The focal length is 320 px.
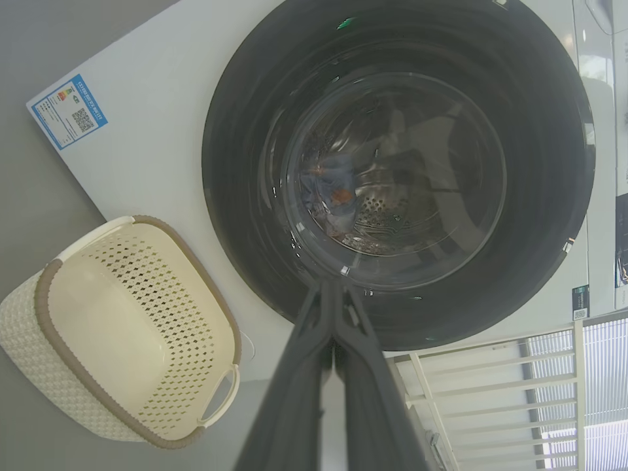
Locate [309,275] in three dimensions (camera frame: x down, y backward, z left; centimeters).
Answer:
(6.2, -49.3, 0.5)

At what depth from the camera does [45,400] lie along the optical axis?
40.7 cm

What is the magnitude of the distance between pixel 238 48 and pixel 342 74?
0.125 meters

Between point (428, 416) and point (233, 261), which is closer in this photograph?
point (233, 261)

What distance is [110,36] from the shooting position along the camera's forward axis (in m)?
0.436

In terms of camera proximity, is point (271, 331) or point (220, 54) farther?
point (271, 331)

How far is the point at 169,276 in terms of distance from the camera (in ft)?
1.792

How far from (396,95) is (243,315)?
433 millimetres

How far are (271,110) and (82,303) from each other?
0.405 m

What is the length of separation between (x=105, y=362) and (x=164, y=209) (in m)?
0.251

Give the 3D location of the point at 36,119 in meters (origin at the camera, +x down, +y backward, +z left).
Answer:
(-0.168, -0.489, 0.400)

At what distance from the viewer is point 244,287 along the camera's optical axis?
55.0cm

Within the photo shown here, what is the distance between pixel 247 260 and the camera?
0.478 metres

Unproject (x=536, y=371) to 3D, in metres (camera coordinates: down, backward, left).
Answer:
(0.707, -1.516, -1.157)

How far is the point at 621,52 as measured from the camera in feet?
1.048

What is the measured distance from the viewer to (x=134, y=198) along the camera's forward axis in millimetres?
514

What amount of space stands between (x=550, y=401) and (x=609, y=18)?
6.319ft

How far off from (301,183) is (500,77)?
0.317m

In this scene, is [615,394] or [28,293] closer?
[28,293]

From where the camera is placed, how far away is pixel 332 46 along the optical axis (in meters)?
0.356

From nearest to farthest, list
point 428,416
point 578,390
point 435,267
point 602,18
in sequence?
point 602,18 < point 435,267 < point 578,390 < point 428,416

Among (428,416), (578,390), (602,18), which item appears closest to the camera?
(602,18)

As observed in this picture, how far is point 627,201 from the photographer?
15.05 inches
